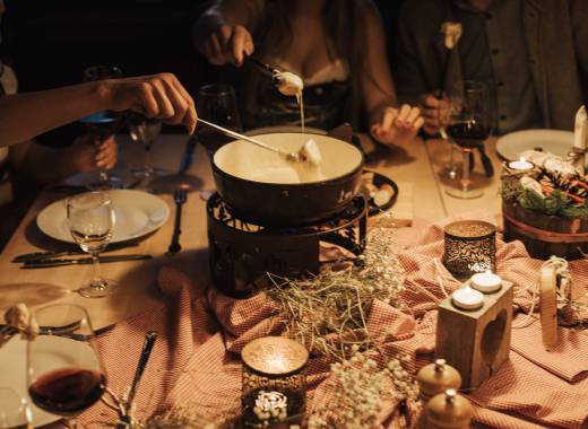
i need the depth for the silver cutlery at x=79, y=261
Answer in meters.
1.94 m

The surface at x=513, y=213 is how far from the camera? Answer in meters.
1.90 m

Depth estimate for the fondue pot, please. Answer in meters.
1.82 m

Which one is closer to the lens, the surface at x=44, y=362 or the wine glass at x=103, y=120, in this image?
the surface at x=44, y=362

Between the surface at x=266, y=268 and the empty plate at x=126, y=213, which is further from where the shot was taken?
the empty plate at x=126, y=213

